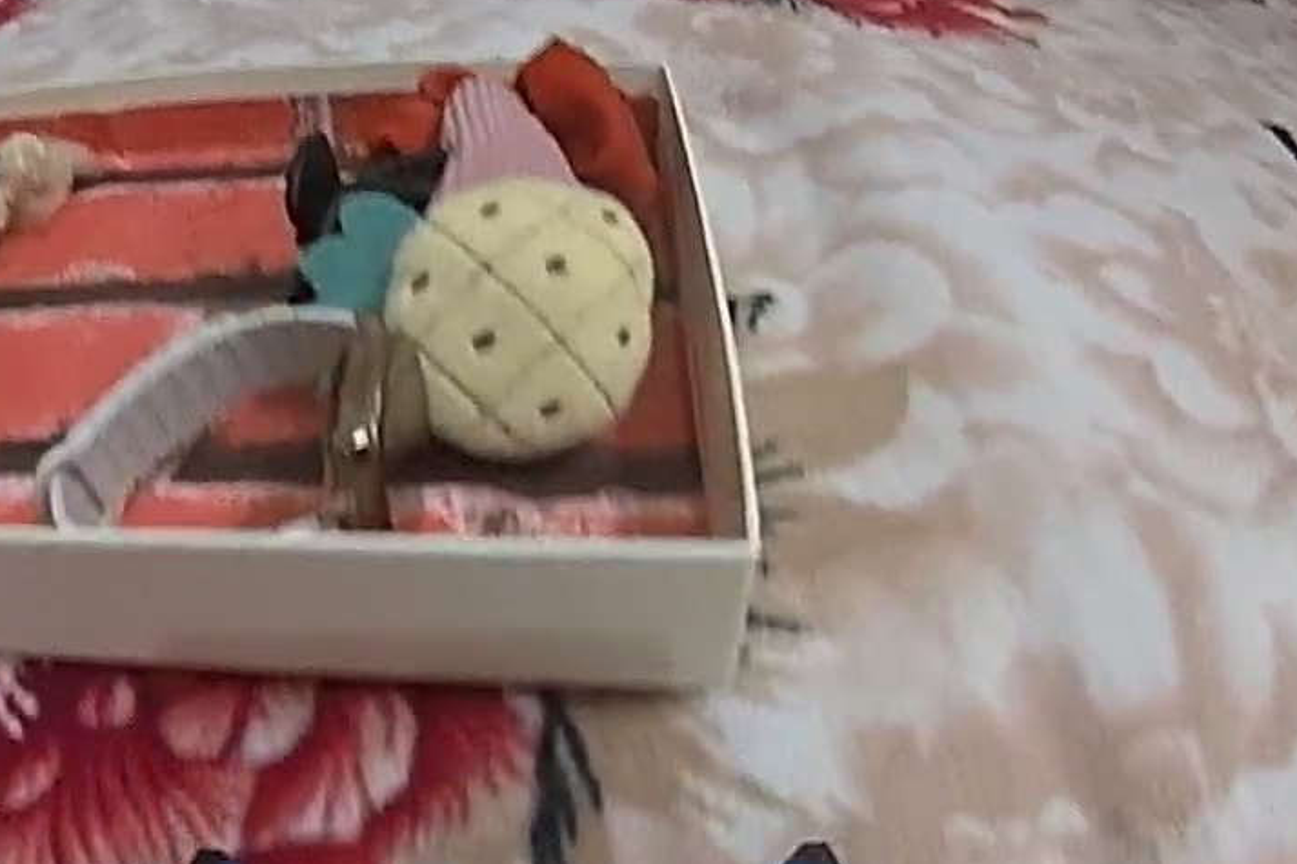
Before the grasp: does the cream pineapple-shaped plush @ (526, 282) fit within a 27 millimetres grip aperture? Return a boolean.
false

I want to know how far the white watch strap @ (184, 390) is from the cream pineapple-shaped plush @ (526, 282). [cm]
Estimated: 7.3 centimetres.

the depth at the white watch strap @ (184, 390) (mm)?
223 millimetres from the camera.

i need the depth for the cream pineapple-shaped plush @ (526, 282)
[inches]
I'd say 8.7 inches.

